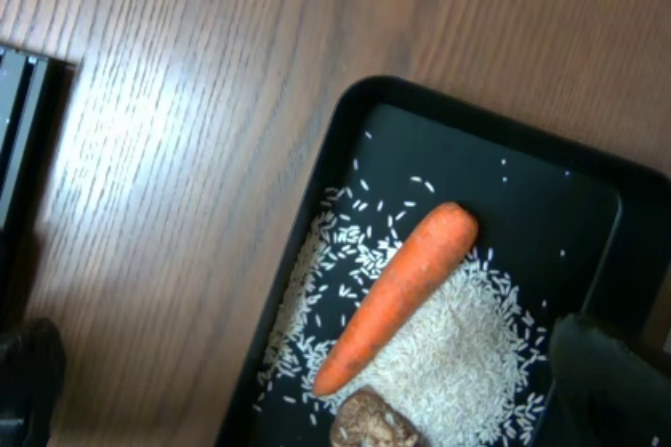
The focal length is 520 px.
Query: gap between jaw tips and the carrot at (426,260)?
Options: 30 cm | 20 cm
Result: 20 cm
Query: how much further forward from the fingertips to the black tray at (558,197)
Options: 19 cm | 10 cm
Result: 19 cm
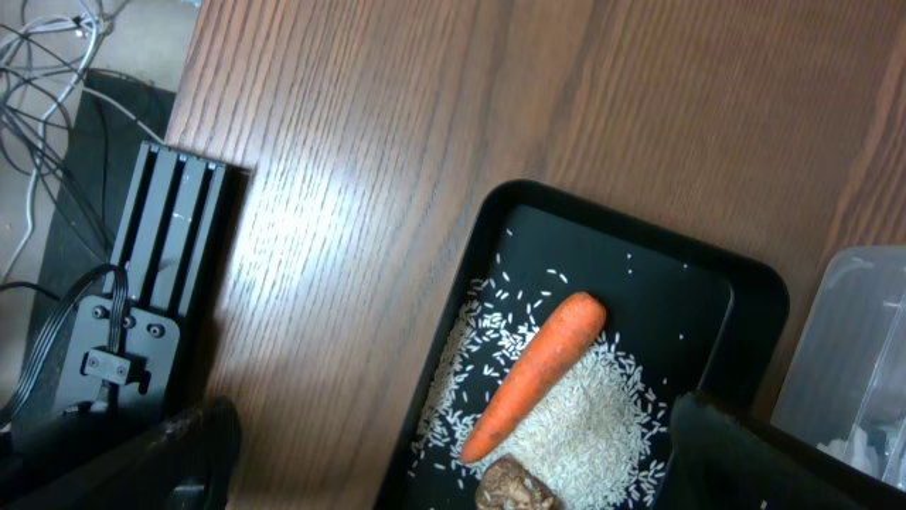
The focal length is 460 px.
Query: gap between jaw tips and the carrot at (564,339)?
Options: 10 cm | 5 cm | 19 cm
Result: 19 cm
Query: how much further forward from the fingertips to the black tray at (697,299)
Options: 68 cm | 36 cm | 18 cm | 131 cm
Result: 18 cm
